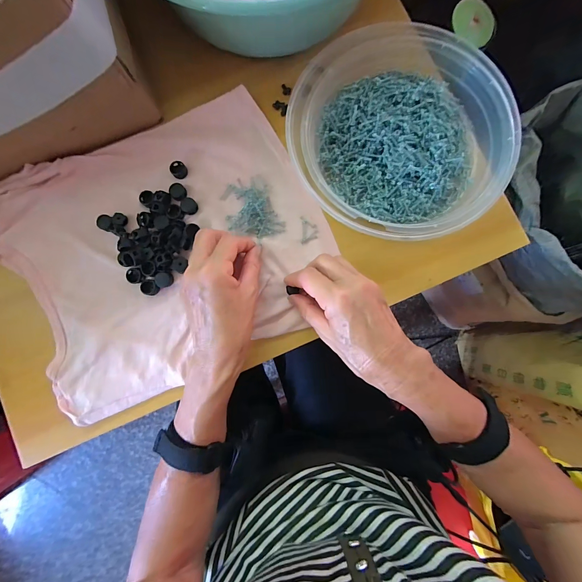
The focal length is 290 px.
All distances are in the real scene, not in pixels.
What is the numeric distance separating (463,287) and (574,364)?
0.224m

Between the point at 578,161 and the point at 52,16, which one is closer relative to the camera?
the point at 52,16

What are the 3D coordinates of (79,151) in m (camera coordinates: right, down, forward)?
(-0.233, -0.154, 0.319)

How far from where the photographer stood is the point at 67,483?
0.801m

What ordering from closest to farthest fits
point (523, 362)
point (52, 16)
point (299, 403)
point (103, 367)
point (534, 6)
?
point (52, 16) → point (103, 367) → point (299, 403) → point (523, 362) → point (534, 6)

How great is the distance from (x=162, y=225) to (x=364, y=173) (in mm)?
224

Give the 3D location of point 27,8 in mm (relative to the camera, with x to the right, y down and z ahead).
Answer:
(-176, -188, 193)

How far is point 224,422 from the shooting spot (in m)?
0.275

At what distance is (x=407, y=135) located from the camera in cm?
29.6

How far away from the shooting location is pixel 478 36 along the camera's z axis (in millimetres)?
490

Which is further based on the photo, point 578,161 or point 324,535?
point 578,161

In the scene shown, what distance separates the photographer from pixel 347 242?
0.354m

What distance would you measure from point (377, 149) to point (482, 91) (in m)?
0.123

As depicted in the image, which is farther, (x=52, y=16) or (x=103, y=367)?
(x=103, y=367)

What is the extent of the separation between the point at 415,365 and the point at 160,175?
323mm

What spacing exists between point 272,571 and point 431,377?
0.203 metres

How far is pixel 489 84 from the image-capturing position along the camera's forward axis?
0.960 feet

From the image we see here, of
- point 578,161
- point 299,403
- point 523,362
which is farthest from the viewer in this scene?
point 523,362

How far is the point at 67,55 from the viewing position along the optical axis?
9.24 inches

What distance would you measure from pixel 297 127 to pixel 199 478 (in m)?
0.348

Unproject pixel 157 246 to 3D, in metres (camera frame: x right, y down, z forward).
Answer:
(-0.143, -0.047, 0.310)

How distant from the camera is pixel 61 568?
773mm

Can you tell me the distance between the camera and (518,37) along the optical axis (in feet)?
2.787
